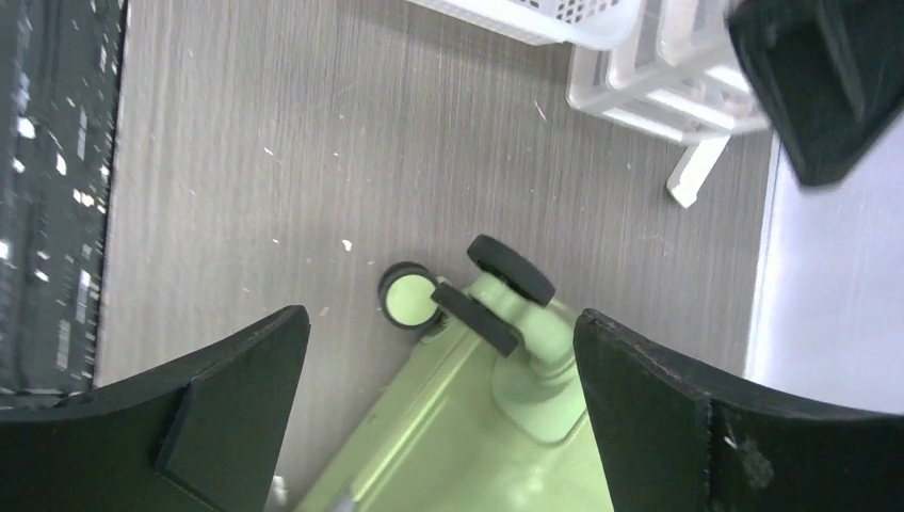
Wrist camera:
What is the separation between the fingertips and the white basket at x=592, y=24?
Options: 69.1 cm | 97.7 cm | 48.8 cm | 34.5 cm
34.5 cm
